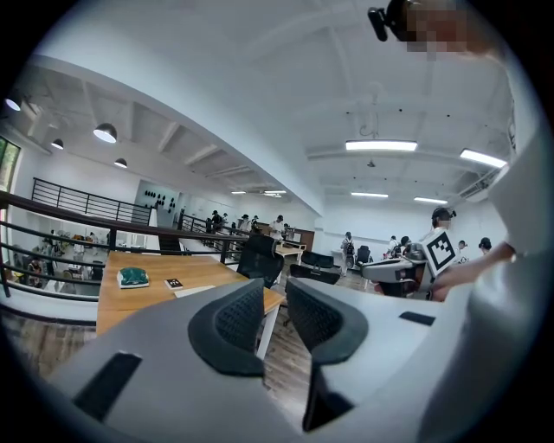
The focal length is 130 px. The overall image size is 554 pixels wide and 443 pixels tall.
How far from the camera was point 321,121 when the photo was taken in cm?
231.6

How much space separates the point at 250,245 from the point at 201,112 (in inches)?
61.63

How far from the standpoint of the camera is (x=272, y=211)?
6.690 m

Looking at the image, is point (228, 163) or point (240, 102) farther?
point (228, 163)

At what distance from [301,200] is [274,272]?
280.1 centimetres

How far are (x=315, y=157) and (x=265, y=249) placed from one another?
3284 mm

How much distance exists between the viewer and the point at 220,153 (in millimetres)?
4395

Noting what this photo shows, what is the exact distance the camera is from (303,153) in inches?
133.58

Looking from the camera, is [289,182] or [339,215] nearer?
[289,182]

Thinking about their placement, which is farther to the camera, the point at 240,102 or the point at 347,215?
the point at 347,215

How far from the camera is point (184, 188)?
565.8cm

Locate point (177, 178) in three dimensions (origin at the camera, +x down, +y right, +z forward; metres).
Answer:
(-1.830, -4.680, 5.304)

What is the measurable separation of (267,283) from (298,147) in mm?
3199

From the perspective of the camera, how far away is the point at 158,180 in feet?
15.081

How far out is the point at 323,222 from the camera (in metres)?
5.703

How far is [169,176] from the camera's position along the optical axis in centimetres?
495.5

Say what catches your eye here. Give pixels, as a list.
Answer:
- bag (193, 292)

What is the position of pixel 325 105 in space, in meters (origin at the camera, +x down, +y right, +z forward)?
(-2.072, 0.948, 1.910)
